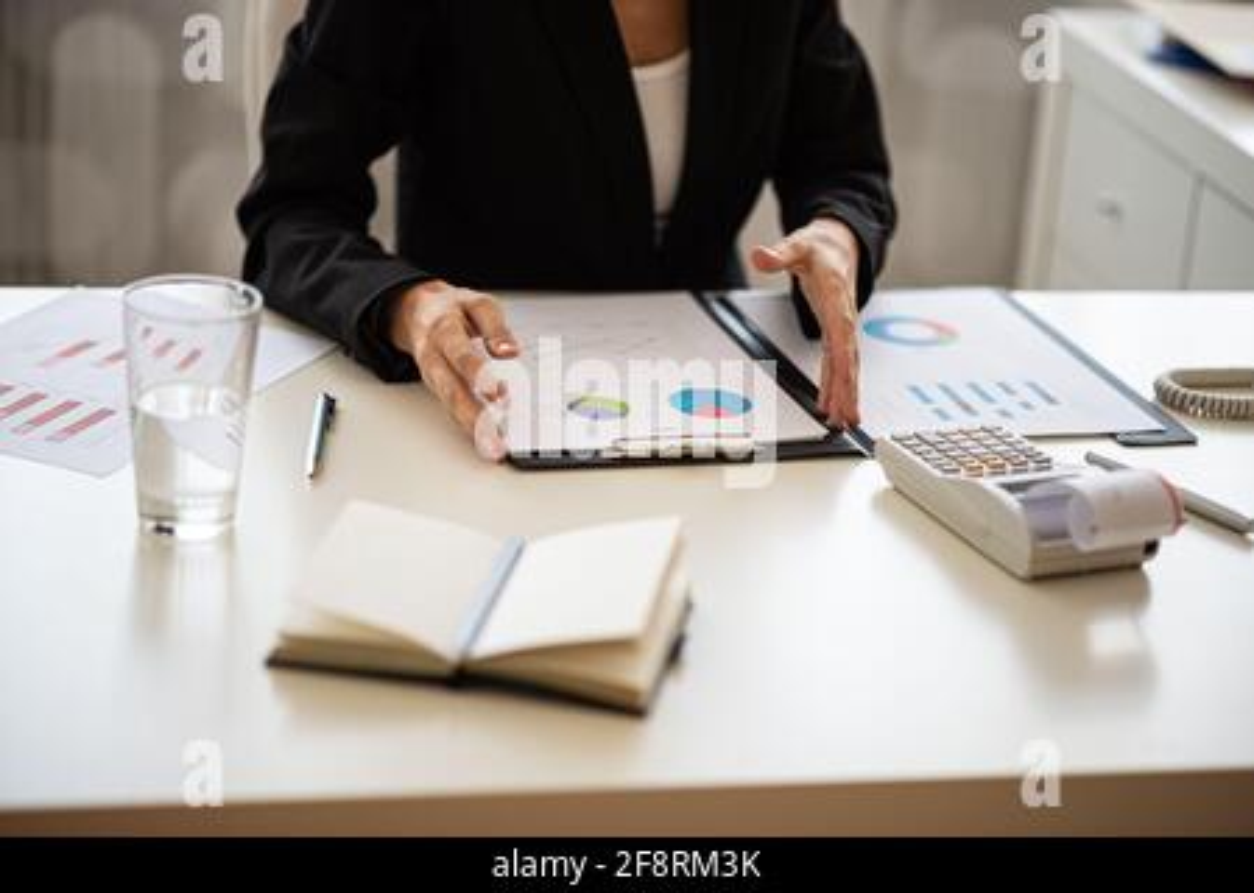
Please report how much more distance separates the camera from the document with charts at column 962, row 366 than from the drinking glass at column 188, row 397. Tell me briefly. Looks like 1.1 feet.
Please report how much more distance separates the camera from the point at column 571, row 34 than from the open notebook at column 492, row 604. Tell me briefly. Looks like 1.8 feet.
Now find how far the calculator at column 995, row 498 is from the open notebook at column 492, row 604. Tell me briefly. I'd say 1.0 feet.
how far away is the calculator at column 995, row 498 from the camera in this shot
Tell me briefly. Its depth is about 5.5 feet.
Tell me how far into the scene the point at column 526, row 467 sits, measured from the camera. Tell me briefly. Estimated at 5.8 feet.
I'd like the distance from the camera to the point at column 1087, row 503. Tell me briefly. Close to 5.4 feet.
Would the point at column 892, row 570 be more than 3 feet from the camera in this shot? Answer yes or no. Yes
